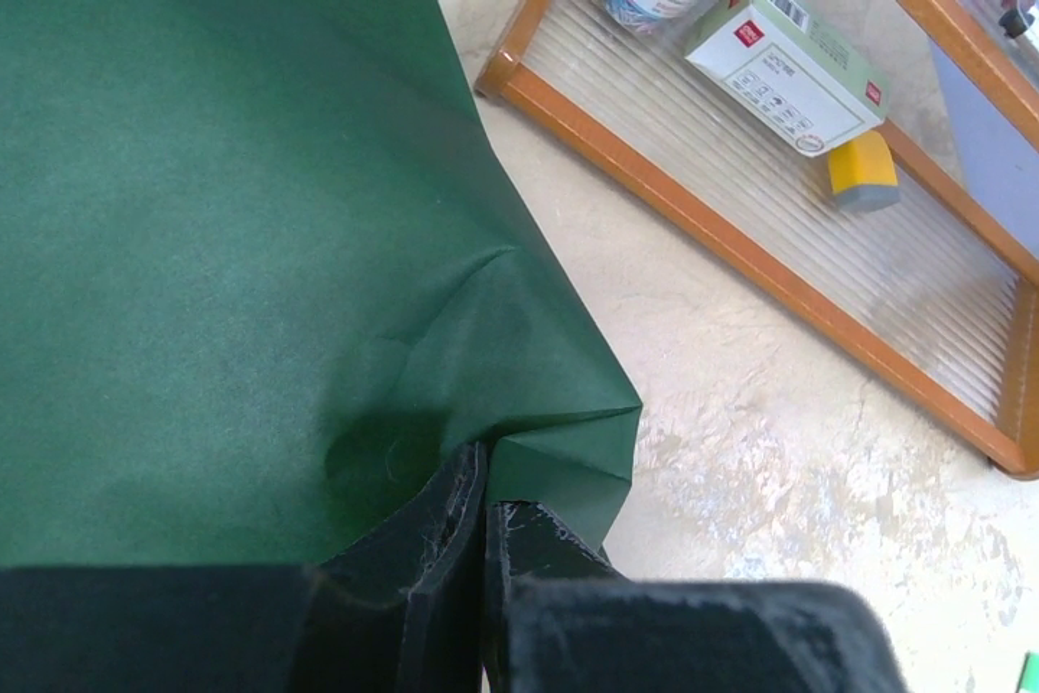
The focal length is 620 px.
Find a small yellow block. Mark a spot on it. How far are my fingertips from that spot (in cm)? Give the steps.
Where the fingertips would meet: pixel (488, 453), depth ≈ 14.8 cm
Small yellow block: pixel (860, 159), depth ≈ 40.7 cm
Forward = object depth - fingertip depth = 40.7 - 14.8 = 25.9 cm
Right of the fingertips ≈ 23.3 cm
Down from the fingertips ≈ -15.1 cm
Straight-line distance = √(forward² + right² + down²) = √(25.9² + 23.3² + (-15.1)²) = 38.0 cm
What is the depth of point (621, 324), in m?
0.348
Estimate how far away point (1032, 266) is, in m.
0.524
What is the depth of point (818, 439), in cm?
40.5
